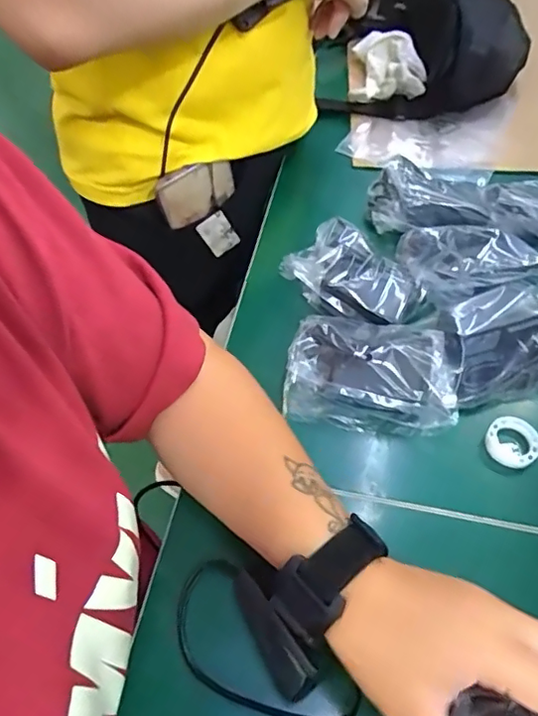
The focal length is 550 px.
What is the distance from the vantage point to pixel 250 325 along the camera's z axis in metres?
0.567

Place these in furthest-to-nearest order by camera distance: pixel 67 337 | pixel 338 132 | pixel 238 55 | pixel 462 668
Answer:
1. pixel 338 132
2. pixel 238 55
3. pixel 67 337
4. pixel 462 668

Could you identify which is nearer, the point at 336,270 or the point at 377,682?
the point at 377,682

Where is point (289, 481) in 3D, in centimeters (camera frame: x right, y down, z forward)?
(1.1, 6.8, 30.4)

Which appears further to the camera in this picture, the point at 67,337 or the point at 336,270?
the point at 336,270

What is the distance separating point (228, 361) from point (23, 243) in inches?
6.06

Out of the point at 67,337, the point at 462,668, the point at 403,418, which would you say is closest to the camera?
the point at 462,668

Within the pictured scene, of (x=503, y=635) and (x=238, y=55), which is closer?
(x=503, y=635)

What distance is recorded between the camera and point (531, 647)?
0.242m

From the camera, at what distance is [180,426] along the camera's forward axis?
346 millimetres

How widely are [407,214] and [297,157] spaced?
151 mm

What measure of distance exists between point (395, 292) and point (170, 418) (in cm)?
21.2

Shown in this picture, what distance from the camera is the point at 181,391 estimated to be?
333 mm

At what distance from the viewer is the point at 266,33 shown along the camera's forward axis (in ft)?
1.459

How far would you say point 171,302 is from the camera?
1.127 ft

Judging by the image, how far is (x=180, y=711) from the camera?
1.050 ft

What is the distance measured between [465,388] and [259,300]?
0.767 feet

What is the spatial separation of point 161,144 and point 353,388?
10.61 inches

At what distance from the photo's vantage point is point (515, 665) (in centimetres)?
23.3

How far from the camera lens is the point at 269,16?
1.407 feet

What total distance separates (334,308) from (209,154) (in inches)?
6.99

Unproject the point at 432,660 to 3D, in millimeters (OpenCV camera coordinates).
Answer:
(71, 132, 241)

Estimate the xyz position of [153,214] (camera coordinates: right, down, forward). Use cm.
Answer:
(-10.9, -13.6, 52.2)
